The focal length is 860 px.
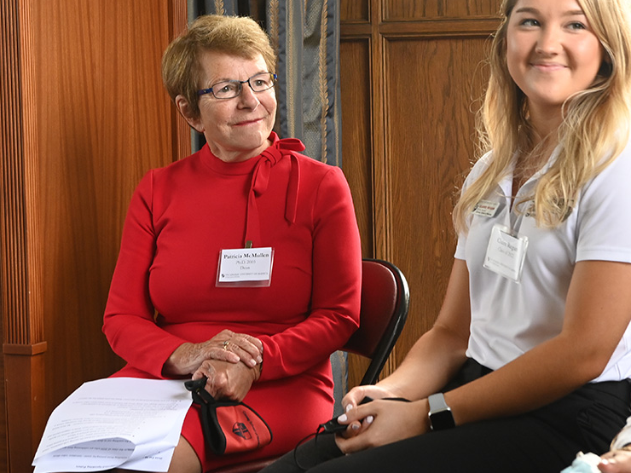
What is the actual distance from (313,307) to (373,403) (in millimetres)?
536

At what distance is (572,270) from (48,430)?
1.07 m

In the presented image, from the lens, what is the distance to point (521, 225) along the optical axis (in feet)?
5.01

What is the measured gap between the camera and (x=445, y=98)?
3.06 meters

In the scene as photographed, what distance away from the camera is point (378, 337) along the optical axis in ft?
6.34

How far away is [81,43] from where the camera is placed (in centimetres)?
227

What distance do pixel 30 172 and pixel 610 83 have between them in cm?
139

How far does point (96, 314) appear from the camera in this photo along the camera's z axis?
238cm

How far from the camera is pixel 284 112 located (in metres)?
2.83

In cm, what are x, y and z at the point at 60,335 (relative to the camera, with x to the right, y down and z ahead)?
(-66, 26, 227)

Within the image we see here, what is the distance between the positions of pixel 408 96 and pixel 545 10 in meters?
1.53

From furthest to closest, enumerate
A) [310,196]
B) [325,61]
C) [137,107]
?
[325,61], [137,107], [310,196]

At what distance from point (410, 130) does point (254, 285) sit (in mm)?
1312

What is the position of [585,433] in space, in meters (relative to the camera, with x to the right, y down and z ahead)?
(0.44, 0.32, 1.38)

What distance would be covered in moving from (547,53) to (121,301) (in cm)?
113

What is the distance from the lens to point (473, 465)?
1.35 m

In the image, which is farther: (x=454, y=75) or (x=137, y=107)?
(x=454, y=75)

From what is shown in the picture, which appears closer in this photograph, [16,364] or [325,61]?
[16,364]

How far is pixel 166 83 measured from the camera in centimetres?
216

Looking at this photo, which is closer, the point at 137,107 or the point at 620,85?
the point at 620,85

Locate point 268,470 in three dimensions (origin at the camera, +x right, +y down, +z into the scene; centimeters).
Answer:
(-9, 43, 158)

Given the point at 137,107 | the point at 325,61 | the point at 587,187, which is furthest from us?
the point at 325,61

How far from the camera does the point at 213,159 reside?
214 cm
